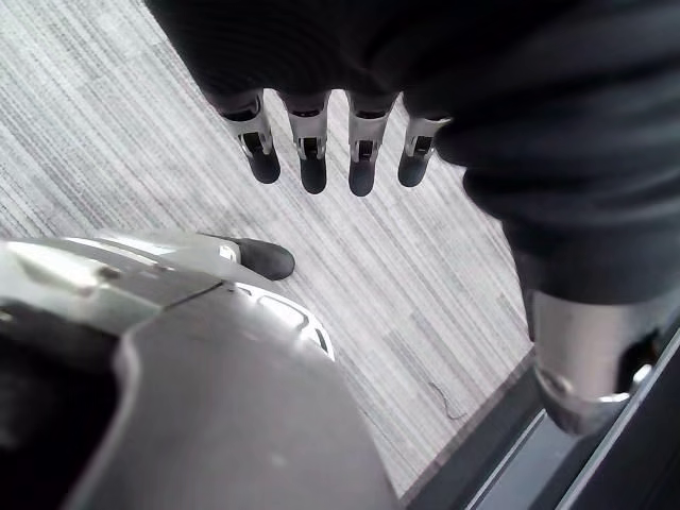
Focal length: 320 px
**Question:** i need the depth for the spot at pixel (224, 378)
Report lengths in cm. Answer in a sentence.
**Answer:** Seen from the camera, the spot at pixel (224, 378) lies at a depth of 8.8 cm.

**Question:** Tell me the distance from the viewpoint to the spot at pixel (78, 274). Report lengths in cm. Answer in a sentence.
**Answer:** The camera is separated from the spot at pixel (78, 274) by 10.8 cm.

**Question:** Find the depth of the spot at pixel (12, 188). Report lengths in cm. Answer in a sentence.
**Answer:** Relative to the camera, the spot at pixel (12, 188) sits at a depth of 45.0 cm.

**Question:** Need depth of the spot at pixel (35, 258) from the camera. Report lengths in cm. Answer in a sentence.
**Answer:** The spot at pixel (35, 258) has a depth from the camera of 11.3 cm.

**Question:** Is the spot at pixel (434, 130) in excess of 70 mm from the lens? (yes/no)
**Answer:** Yes.

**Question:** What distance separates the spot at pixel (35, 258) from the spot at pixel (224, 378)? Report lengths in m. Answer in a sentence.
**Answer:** The distance from the spot at pixel (35, 258) to the spot at pixel (224, 378) is 0.086 m.

